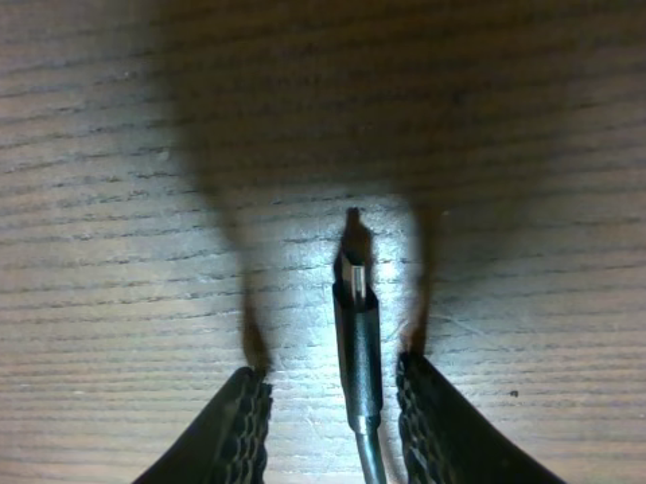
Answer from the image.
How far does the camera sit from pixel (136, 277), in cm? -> 8.2cm
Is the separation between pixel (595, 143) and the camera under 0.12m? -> yes
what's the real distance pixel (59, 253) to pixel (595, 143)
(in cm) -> 9.1cm
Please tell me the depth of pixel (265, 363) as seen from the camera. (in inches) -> 3.8in
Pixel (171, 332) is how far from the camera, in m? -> 0.091m
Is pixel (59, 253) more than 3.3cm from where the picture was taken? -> yes
